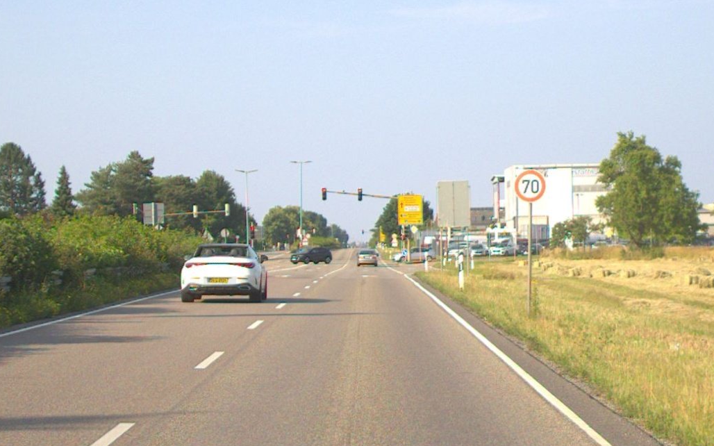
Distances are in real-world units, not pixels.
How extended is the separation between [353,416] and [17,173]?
23801 millimetres

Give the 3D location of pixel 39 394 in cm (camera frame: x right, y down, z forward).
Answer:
(-296, 159, 2219)

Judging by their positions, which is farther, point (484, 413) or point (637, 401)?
point (637, 401)

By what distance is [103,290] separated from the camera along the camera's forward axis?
4995 cm

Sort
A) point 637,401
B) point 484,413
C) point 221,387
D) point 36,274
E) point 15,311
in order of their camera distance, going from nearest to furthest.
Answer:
point 484,413 < point 637,401 < point 221,387 < point 15,311 < point 36,274

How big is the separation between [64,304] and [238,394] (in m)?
21.1

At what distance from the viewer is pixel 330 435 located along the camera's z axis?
18039 mm

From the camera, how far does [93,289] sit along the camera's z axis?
48.7 meters

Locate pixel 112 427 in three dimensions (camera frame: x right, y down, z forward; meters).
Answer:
(-1.92, 1.59, 18.64)

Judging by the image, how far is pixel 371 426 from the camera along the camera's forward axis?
62.3 feet

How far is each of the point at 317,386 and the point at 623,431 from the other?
19.3 ft

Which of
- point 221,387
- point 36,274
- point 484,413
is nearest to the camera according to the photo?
point 484,413

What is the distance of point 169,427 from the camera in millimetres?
18601

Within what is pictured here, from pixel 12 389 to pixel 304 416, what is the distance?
451 cm

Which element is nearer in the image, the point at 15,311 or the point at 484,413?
the point at 484,413

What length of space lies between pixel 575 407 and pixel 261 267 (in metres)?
33.5

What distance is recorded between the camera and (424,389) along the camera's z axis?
76.6 feet

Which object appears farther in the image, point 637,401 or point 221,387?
point 221,387

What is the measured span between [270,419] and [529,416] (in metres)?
2.17

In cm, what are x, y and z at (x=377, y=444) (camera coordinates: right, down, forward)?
(15, 159, 1722)

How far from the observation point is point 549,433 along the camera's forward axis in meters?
18.3

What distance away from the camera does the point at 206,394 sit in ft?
73.9

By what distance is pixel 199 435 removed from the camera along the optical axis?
58.8ft
